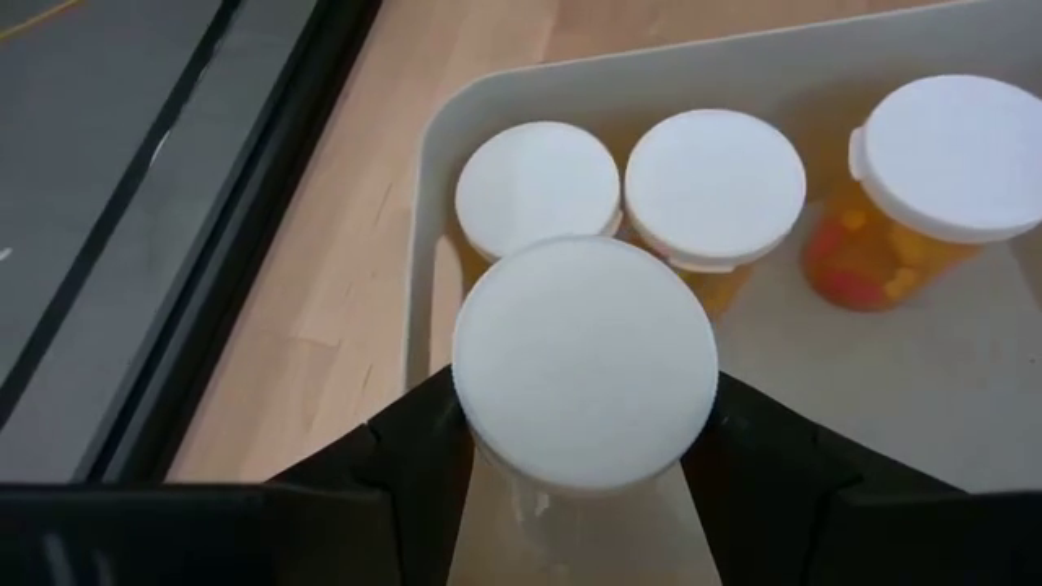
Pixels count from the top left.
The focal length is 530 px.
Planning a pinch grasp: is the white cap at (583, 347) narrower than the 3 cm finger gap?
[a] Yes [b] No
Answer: [b] No
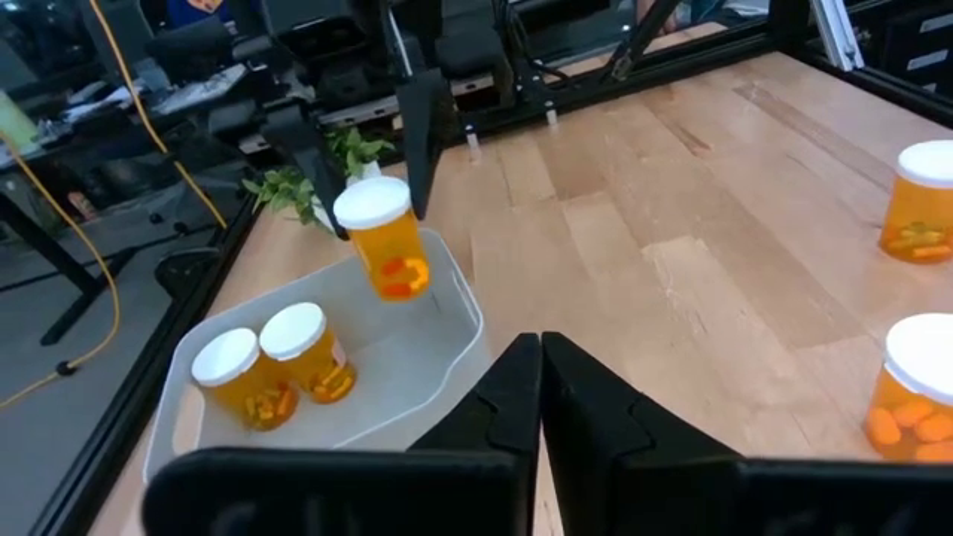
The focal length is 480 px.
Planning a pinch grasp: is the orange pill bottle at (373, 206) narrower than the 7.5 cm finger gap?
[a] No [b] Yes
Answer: [b] Yes
